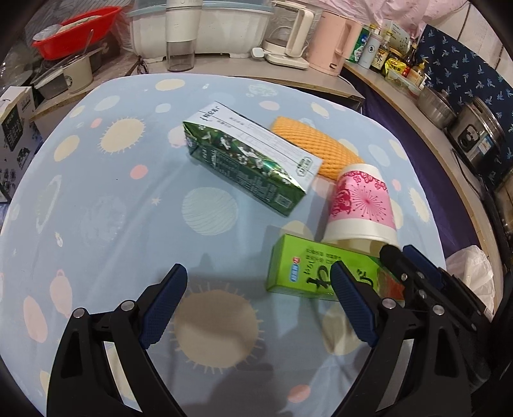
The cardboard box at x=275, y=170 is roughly 5.4 cm across.
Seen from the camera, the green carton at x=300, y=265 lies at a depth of 12.9 cm.
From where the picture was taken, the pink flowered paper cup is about 13.6 cm away.
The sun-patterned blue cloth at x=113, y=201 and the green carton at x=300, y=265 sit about 17.1 cm from each other.
